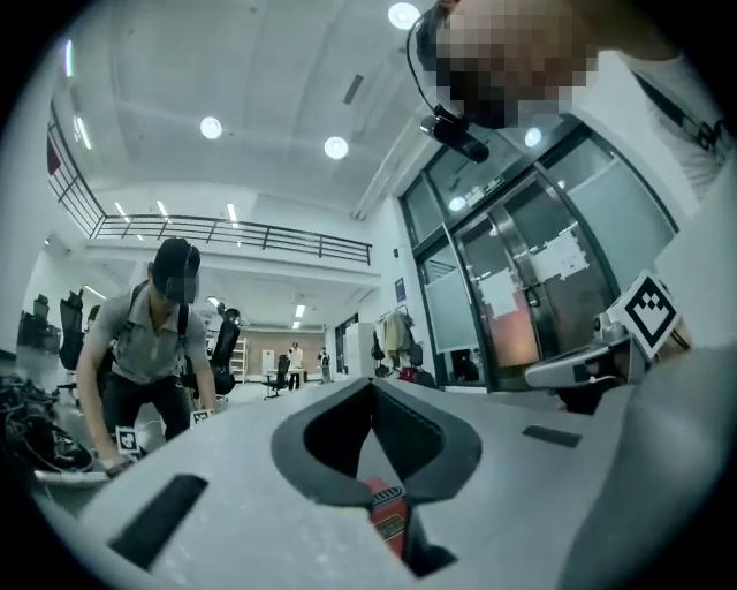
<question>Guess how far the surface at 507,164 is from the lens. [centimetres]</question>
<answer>The depth is 182.4 centimetres.</answer>
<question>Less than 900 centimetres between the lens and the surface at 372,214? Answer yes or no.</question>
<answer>yes</answer>
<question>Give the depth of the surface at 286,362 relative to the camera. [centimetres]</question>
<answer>Estimated at 404.5 centimetres.</answer>
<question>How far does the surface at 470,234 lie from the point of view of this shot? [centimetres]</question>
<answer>It's about 244.4 centimetres away.</answer>
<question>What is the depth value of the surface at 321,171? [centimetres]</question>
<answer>433.4 centimetres.</answer>
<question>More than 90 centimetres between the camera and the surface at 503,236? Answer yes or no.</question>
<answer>yes</answer>
